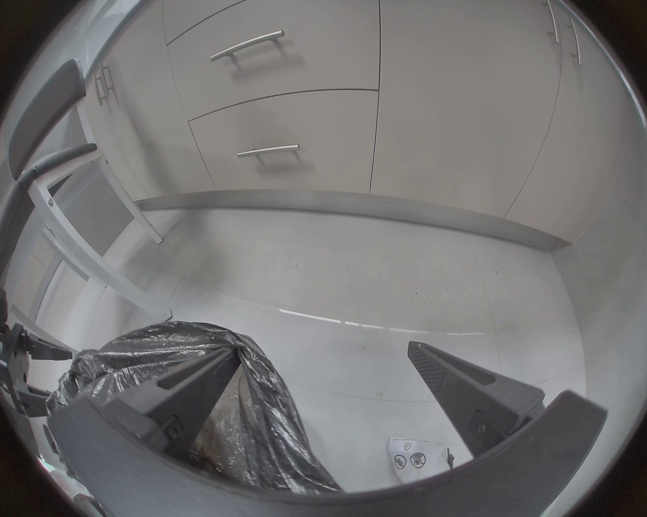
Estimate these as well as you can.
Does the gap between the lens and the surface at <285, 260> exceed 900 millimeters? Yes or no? no
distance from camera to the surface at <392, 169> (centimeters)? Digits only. 33.7
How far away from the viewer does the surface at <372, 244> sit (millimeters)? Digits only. 447
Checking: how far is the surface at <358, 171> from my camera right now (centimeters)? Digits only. 36.0
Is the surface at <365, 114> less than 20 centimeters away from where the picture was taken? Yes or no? no
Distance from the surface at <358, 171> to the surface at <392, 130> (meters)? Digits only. 0.112
